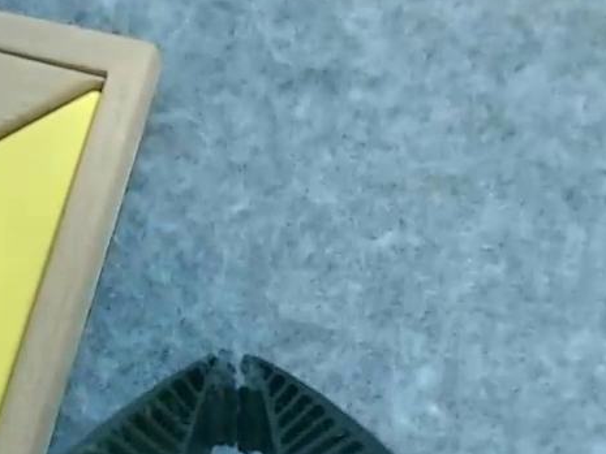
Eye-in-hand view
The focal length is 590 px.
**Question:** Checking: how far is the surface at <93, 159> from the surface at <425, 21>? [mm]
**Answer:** Approximately 92 millimeters.

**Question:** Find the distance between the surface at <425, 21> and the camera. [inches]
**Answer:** 6.2 inches from the camera.

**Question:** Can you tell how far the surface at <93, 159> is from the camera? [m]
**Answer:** Approximately 0.137 meters.

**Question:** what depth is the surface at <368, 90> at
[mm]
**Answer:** It's 153 millimeters away.

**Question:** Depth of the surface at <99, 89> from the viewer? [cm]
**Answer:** Close to 14.2 centimeters.

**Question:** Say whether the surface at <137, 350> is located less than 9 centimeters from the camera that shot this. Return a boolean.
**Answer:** False

